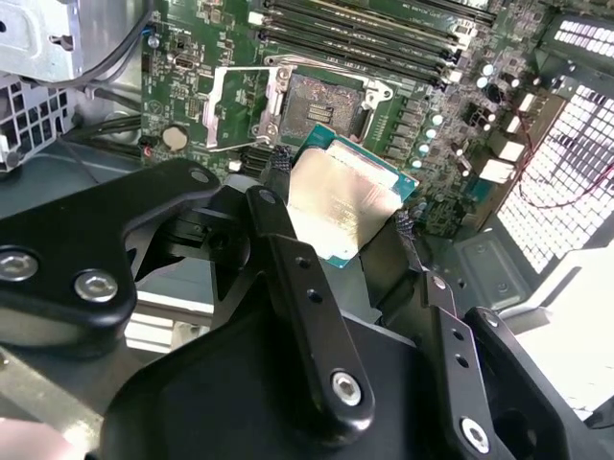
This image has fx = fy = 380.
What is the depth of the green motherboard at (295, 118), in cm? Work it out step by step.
Actual size ≈ 27.6 cm
Endpoints: (143, 118), (483, 118)
Size in the image = 483 - 143 = 340 px
Distance = focal length × actual size / size in the image = 380 × 27.6 / 340 = 30.8 cm
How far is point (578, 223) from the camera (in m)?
0.23
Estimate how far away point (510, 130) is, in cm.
29.8
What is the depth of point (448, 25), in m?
0.27
